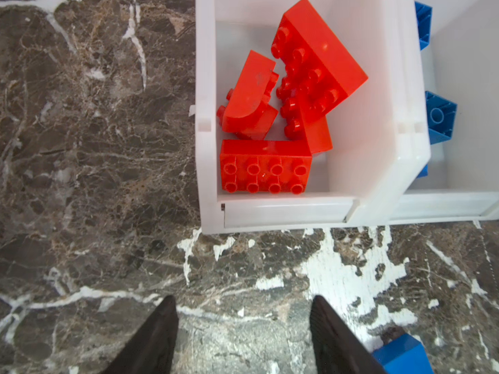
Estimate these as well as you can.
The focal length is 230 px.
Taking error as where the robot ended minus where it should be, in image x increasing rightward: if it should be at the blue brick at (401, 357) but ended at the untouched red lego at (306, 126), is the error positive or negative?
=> Negative
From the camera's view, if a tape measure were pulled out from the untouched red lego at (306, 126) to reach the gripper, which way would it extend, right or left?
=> Left
